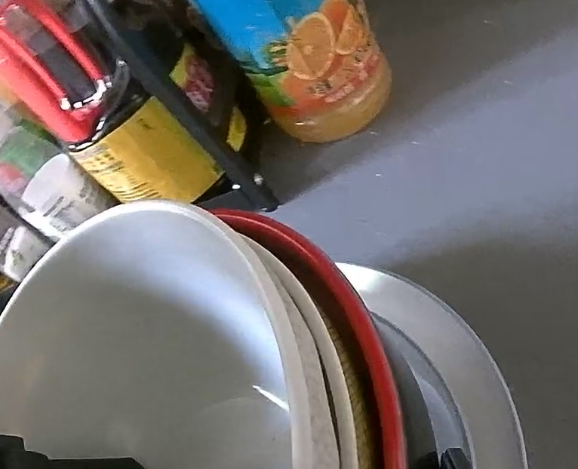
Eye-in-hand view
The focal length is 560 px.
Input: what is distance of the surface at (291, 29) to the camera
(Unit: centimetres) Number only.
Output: 28.8
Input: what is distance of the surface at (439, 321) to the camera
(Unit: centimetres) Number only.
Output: 19.7
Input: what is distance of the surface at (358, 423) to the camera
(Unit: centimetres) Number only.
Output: 10.1
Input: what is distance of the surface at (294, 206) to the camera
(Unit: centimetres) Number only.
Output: 34.7
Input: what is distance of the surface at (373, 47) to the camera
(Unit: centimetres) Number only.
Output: 33.2
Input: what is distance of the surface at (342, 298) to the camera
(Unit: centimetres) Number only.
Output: 11.9
